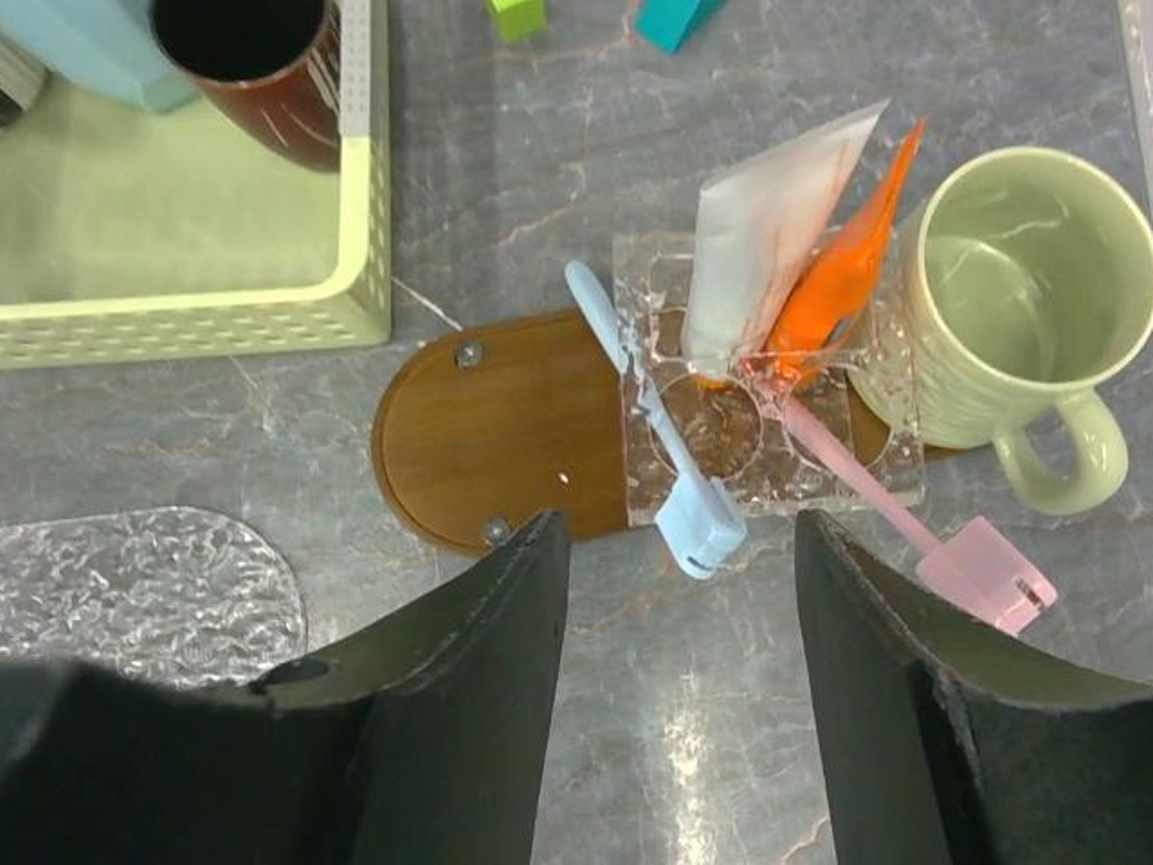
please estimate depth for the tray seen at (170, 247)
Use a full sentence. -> The distance between the lens and the tray seen at (170, 247) is 36 cm.
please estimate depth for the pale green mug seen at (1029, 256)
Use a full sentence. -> The distance between the lens and the pale green mug seen at (1029, 256) is 34 cm.
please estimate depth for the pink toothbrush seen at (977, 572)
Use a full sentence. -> The distance between the lens and the pink toothbrush seen at (977, 572) is 17 cm.
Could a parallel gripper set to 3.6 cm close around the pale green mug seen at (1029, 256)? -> No.
